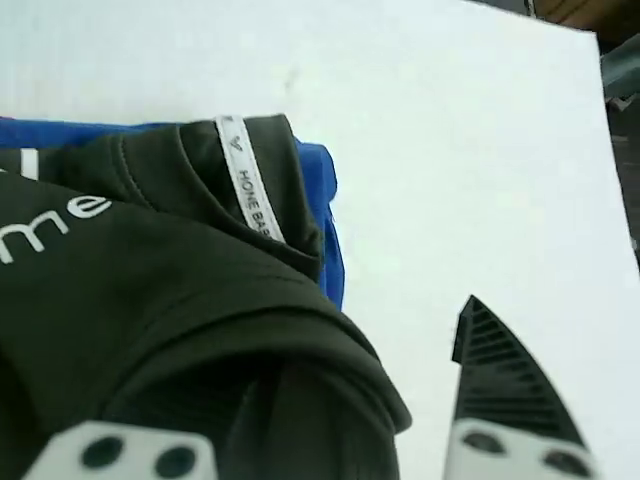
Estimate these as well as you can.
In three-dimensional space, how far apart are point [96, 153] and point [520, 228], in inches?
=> ~9.2 inches
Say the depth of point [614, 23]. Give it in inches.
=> Depth: 47.5 inches.
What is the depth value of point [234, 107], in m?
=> Its depth is about 0.232 meters.
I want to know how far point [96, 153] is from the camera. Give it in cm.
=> Roughly 15.7 centimeters from the viewpoint.
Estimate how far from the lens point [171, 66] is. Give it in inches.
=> About 8.8 inches from the camera.
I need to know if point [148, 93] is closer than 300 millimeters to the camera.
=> Yes.
